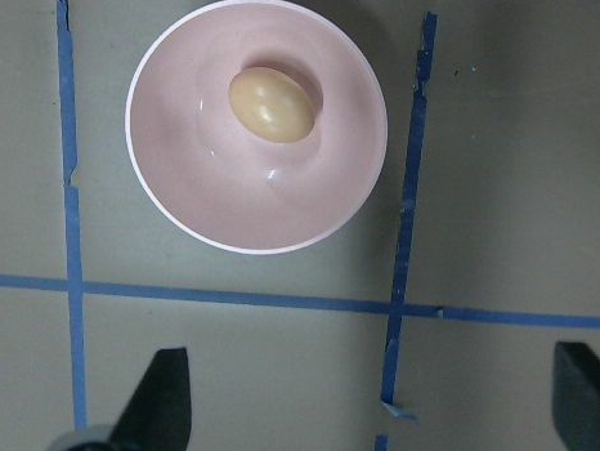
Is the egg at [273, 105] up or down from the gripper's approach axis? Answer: up
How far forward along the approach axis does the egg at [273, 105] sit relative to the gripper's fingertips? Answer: 18.3 centimeters
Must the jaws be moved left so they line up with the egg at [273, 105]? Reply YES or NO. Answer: YES
